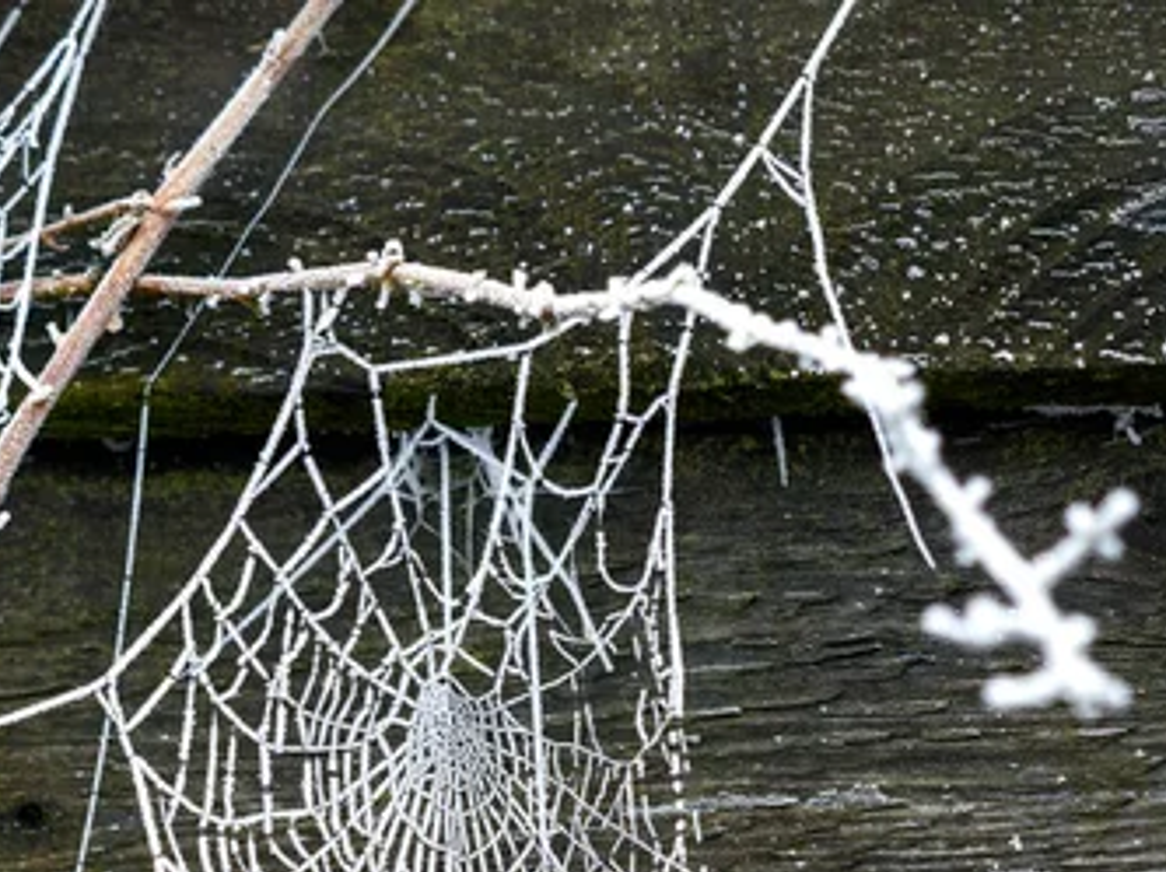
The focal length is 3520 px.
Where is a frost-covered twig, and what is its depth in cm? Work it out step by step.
Pixel: (859, 379)
Opposite edges: (40, 285), (1122, 684)
Apparent size = √((1122 - 40)² + (684 - 285)²) = 1153 px
Actual size ≈ 31.0 cm
Depth = focal length · actual size / apparent size = 3520 · 31.0 / 1153 = 94.6 cm
